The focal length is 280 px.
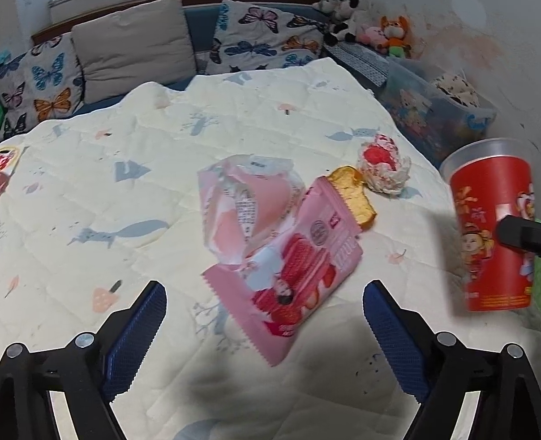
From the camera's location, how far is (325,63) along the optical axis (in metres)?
0.482

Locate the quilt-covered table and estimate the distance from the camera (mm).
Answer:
(83, 191), 260 mm

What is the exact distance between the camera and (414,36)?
0.994 metres

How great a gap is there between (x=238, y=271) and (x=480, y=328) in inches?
8.82

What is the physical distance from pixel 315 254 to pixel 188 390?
12.6 cm

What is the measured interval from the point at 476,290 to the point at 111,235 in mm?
301

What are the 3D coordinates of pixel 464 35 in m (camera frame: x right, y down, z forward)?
(0.823, -0.755, 0.736)

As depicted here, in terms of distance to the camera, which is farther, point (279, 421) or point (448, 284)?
point (448, 284)

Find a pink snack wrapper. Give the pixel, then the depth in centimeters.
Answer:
(294, 281), 16.4 centimeters

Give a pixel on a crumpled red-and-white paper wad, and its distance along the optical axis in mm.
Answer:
(384, 167), 249 mm

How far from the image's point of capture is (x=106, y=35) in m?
0.938

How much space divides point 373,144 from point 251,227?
0.519 ft

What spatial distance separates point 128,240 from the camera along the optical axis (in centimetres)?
22.5

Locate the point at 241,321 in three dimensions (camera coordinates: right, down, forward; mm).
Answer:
(-16, 58, 149)

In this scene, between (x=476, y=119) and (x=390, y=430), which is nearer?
(x=390, y=430)

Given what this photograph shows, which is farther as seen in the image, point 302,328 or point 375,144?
point 375,144

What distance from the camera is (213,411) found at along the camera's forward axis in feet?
0.475

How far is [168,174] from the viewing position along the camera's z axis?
282 mm

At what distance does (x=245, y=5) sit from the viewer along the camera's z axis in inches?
43.66

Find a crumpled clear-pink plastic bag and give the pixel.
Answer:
(244, 209)

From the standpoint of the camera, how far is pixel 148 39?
1023 millimetres
